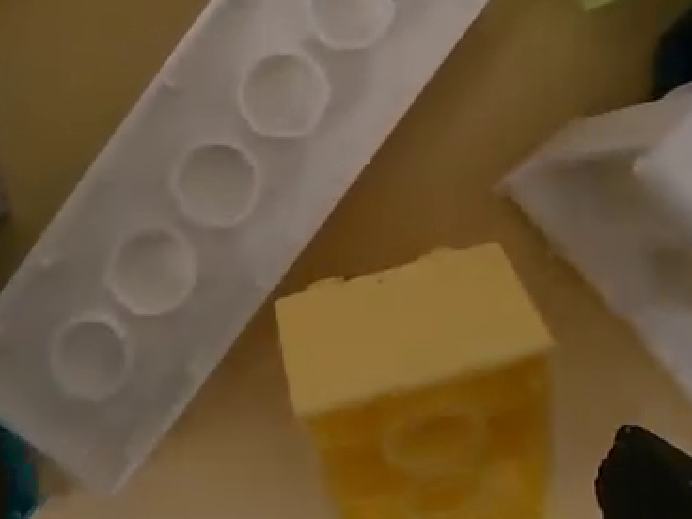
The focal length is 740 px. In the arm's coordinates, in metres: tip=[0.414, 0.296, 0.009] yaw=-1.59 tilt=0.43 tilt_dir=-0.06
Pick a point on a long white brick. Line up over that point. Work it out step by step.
Long white brick: pixel (215, 175)
Where the gripper would land: (299, 465)
Offset right in the image ~ -0.012 m
Offset up in the image ~ 0.038 m
Image right, in the arm's axes = (cos(yaw), sin(yaw)) = (cos(-1.59), sin(-1.59)) = (-0.019, -1.000)
Image up, in the arm's axes = (-sin(yaw), cos(yaw)) = (1.000, -0.019)
Move = offset right * image right + offset up * image up = -0.012 * (-0.019, -1.000) + 0.038 * (1.000, -0.019) = (0.038, 0.011) m
New position = tip + move = (0.414, 0.296) + (0.038, 0.011) = (0.452, 0.307) m
Distance to move = sqrt(0.038**2 + 0.011**2) = 0.040 m
Lined up before moving (within 0.02 m)? 0.040 >= 0.02, so no
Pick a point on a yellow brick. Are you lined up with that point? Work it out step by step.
Yellow brick: pixel (440, 448)
Where the gripper would land: (299, 465)
Offset right in the image ~ 0.019 m
Offset up in the image ~ 0.001 m
Image right, in the arm's axes = (cos(yaw), sin(yaw)) = (cos(-1.59), sin(-1.59)) = (-0.019, -1.000)
Image up, in the arm's axes = (-sin(yaw), cos(yaw)) = (1.000, -0.019)
Move = offset right * image right + offset up * image up = 0.019 * (-0.019, -1.000) + 0.001 * (1.000, -0.019) = (0.001, -0.019) m
New position = tip + move = (0.414, 0.296) + (0.001, -0.019) = (0.415, 0.277) m
Distance to move = sqrt(0.001**2 + (-0.019)**2) = 0.019 m
Lined up (within 0.02 m)? 0.019 < 0.02, so yes
